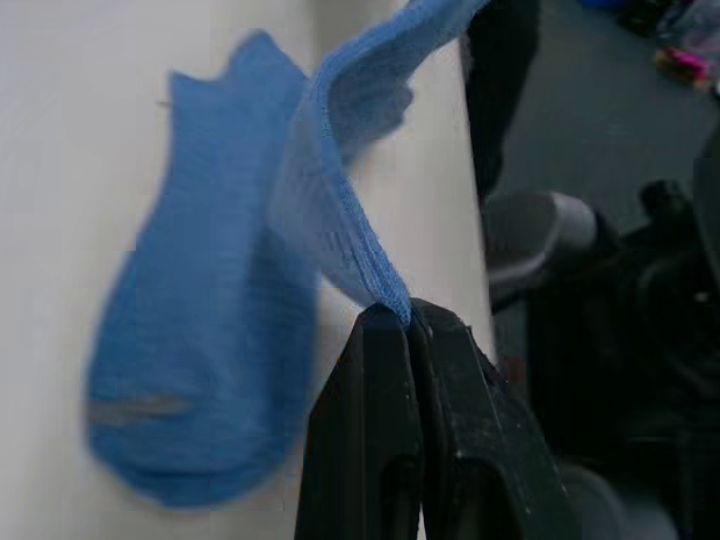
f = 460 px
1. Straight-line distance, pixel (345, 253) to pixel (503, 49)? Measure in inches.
33.7
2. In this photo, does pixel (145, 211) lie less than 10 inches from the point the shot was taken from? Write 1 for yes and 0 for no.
1
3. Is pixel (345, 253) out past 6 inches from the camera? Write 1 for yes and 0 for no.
0
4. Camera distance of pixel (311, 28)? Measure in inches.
11.4
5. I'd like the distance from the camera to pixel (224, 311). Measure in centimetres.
16.7
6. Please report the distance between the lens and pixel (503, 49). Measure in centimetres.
81.0
